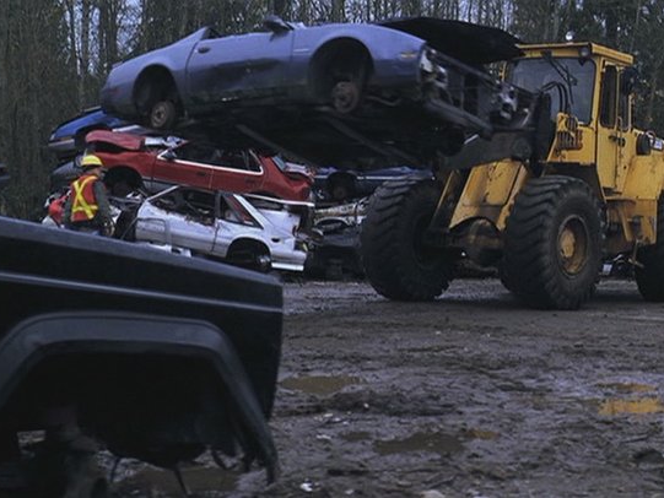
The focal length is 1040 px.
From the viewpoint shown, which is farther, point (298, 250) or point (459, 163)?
point (298, 250)

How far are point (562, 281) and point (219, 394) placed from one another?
26.3ft

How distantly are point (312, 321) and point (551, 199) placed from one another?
2732 mm

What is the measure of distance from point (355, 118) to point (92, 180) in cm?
348

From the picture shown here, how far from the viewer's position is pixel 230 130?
384 inches

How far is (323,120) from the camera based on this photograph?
357 inches

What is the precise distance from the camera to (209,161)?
55.9 ft

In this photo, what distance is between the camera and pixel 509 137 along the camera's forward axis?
10.5 meters

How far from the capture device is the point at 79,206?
35.9 ft

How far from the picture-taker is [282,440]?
5312mm

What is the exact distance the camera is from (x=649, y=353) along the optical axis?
8.13m

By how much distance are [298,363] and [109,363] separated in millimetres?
4680

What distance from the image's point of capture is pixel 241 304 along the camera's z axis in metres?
3.29

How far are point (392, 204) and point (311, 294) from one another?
8.96 ft

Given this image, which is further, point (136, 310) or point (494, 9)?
point (494, 9)

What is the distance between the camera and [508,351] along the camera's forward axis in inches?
322

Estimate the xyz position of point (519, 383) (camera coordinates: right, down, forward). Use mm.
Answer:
(1257, 900, 6958)

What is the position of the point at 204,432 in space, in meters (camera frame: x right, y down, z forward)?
(-0.41, 0.59, 3.32)

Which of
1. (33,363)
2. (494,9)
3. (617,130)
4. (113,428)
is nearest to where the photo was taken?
(33,363)

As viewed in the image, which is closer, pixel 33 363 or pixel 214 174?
pixel 33 363

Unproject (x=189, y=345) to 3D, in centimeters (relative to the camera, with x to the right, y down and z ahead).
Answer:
(-42, 28, 304)

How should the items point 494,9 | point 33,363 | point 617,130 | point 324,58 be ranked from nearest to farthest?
point 33,363
point 324,58
point 617,130
point 494,9

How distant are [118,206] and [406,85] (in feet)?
24.1
